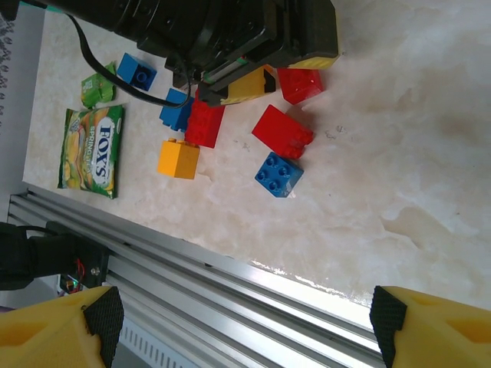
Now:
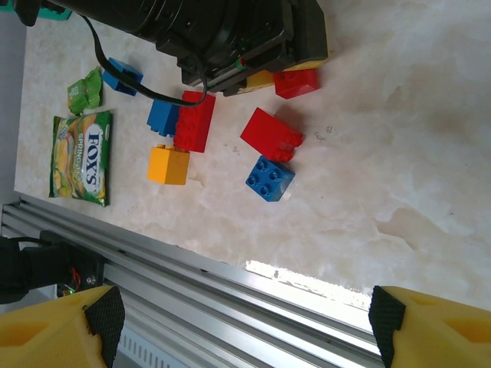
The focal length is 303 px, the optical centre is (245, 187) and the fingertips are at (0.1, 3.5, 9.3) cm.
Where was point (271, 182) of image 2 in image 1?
[280, 178]
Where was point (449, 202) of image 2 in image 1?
[456, 203]
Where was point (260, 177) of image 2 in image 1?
[269, 173]
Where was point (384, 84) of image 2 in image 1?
[395, 86]
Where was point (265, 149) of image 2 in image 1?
[276, 145]
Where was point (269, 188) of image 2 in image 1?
[278, 184]
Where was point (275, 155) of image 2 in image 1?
[285, 151]
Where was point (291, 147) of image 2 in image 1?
[301, 144]
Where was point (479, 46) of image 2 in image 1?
out of view
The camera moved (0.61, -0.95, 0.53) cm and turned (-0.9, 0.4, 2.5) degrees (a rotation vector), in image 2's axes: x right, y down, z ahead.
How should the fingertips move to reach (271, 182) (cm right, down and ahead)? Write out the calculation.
Same point in image 1: (280, 178)
Lens distortion: small
Corrected for the turn = (280, 178) rotated by (0.9, -0.4, -2.5) degrees = (277, 172)
Disparity in y = 172 - 182 = -10 px
Pixels from centre = 172 - 187 = -15 px
Depth = (focal length · move down - pixels from centre · move ahead) / disparity = (303 · (-0.95) - (-15) · 0.53) / (-10) = (-287.85 - (-7.95)) / (-10) = -279.9 / (-10) = 28.0 cm
Right of the camera = (x - centre x) · depth / focal length = (271 - 245) · 28.0 / 303 = 2.4 cm
Down from the camera = (y - centre y) · depth / focal length = (182 - 187) · 28.0 / 303 = -0.5 cm
Offset = (right, down, depth) - fingertips = (2.4, -0.5, 28.0) - (0.1, 3.5, 9.3) = (2.3, -4.0, 18.7) cm
Would closing now pinch that exact spot? no
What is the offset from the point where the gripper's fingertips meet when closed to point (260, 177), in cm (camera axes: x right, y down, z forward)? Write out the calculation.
Same point in image 1: (269, 173)
Lens distortion: small
Corrected for the turn = (269, 173) rotated by (0.9, -0.4, -2.5) degrees = (266, 167)
Disparity in y = 167 - 177 = -10 px
Pixels from centre = 167 - 187 = -20 px
Depth = (focal length · move down - pixels from centre · move ahead) / disparity = (303 · (-0.95) - (-20) · 0.53) / (-10) = (-287.85 - (-10.6)) / (-10) = -277.25 / (-10) = 27.7 cm
Right of the camera = (x - centre x) · depth / focal length = (260 - 245) · 27.7 / 303 = 1.4 cm
Down from the camera = (y - centre y) · depth / focal length = (177 - 187) · 27.7 / 303 = -0.9 cm
Offset = (right, down, depth) - fingertips = (1.4, -0.9, 27.7) - (0.1, 3.5, 9.3) = (1.3, -4.4, 18.4) cm
Would closing now pinch that exact spot? no
